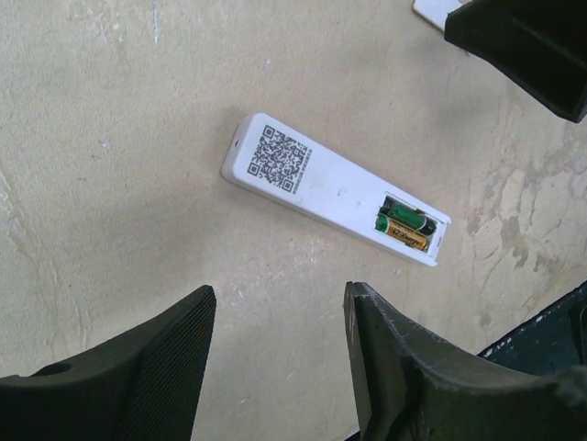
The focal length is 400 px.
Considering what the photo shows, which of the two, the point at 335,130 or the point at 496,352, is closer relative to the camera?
the point at 335,130

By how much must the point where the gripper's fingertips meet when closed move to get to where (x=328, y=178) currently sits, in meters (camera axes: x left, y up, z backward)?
(-0.022, 0.048, -0.060)

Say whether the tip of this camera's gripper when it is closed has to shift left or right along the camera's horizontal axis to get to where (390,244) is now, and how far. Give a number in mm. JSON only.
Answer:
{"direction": "right", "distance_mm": 61}

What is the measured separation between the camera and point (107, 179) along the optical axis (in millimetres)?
181

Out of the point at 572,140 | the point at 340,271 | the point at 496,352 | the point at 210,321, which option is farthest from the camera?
the point at 572,140

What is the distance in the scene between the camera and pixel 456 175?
0.281m

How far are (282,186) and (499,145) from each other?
19.9 cm

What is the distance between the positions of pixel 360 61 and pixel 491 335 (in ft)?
0.785

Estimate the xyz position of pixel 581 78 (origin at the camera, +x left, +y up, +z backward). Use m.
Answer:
(-0.116, 0.057, -0.153)

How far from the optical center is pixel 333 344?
24.6 cm

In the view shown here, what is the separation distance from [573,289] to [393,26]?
30.7cm

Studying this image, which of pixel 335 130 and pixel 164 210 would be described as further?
pixel 335 130

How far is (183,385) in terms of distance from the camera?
3.98 inches

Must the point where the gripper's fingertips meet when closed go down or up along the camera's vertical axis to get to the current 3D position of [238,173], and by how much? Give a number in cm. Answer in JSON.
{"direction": "up", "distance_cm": 4.8}

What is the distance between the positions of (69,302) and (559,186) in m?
0.381

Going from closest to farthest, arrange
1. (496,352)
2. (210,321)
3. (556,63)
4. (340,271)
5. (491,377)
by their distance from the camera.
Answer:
(491,377)
(210,321)
(556,63)
(340,271)
(496,352)

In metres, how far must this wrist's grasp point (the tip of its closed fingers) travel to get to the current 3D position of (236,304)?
0.074

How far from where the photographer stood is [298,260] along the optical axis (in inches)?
9.02

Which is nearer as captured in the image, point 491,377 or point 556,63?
point 491,377

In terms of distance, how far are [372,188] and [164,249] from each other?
0.381 ft

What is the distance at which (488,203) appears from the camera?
0.300 metres

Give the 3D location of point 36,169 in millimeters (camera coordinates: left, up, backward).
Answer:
(109, 22, -169)

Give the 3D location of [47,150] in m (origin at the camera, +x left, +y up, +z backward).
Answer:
(0.105, 0.030, -0.170)

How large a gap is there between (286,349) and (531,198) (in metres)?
0.244

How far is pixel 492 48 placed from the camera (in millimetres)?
182

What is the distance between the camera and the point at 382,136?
0.816ft

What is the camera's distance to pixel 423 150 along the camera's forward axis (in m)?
0.265
